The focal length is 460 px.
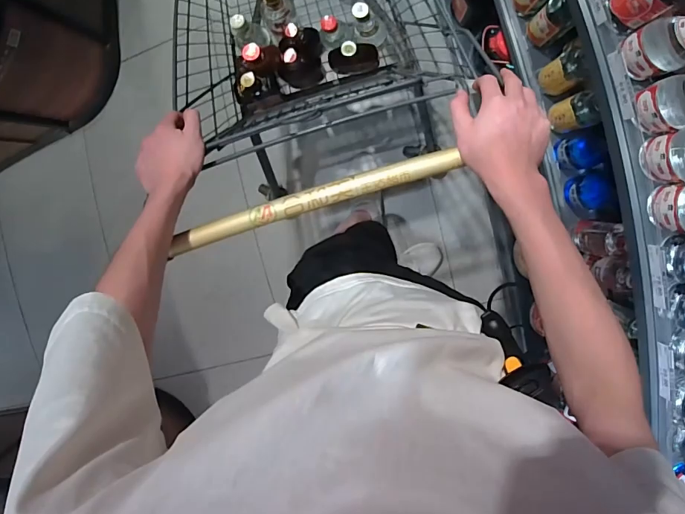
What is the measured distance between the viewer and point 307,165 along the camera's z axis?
1.43 m

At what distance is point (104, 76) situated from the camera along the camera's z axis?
1374mm

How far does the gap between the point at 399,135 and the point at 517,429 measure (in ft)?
3.92

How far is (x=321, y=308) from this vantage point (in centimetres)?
54.0

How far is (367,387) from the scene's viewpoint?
31.6 cm

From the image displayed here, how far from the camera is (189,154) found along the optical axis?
55.8 cm

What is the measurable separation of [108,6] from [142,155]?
4.144 feet

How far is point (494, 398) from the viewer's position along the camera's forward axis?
1.163ft

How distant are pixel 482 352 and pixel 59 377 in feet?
1.18

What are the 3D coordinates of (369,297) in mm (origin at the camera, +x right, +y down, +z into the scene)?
(32, 49, 545)

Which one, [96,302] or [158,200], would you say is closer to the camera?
[96,302]

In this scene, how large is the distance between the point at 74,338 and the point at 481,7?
1.17 m

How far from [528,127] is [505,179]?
2.74 inches

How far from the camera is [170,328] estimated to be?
152.7 cm

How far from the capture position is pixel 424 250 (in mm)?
1392

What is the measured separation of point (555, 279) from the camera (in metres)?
0.42

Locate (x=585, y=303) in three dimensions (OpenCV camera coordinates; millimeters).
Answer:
(232, 44, 395)

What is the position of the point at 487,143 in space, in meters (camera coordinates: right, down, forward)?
(0.155, -0.125, 0.472)

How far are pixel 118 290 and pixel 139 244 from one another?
7.1 centimetres
